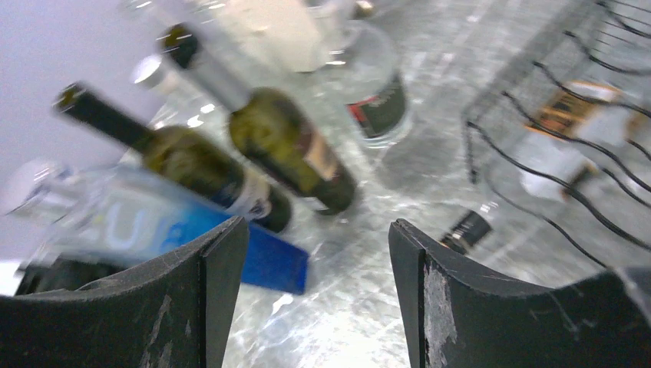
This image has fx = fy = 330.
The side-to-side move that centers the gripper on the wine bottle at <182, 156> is 136mm to the left.
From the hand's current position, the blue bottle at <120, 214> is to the left.
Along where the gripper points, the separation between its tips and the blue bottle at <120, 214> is 38mm.
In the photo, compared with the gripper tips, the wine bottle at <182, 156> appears higher.
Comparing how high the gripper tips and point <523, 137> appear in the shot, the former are lower.
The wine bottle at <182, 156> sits 315mm from the camera.
